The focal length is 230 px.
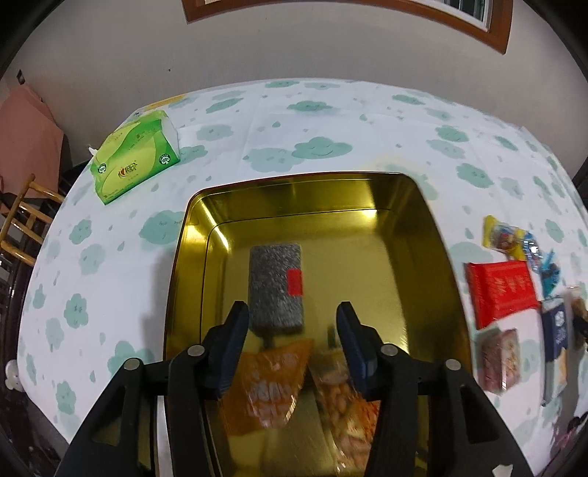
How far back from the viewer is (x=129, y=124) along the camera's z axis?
21.1 centimetres

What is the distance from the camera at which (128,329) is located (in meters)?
0.160

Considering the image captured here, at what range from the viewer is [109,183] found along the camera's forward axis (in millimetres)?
218

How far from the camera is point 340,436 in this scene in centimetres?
10.2

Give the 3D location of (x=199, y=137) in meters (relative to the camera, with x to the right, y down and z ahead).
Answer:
(-0.137, -0.166, 0.284)

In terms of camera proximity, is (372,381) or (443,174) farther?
(443,174)

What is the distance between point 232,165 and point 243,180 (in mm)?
33

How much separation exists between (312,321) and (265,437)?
0.311ft

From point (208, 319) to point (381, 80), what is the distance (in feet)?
3.416

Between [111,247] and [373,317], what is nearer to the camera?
[373,317]

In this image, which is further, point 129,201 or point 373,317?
point 129,201

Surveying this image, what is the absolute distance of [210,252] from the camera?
18.4 centimetres

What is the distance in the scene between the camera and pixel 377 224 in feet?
0.626

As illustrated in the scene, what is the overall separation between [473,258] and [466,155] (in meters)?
0.181

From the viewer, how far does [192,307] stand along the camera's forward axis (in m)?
0.146

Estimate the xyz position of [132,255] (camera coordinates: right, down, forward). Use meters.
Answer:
(-0.169, 0.007, 0.196)

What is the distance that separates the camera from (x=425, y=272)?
0.492 ft

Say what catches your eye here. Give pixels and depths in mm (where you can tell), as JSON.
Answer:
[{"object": "gold tin", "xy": [434, 235], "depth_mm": 132}, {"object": "clear fried-snack bag", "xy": [344, 407]}, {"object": "red tag", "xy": [295, 282], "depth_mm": 144}, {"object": "red packet", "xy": [502, 290]}, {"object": "green tissue pack", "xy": [134, 161], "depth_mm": 220}, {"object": "orange packet", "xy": [270, 385], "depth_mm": 109}]
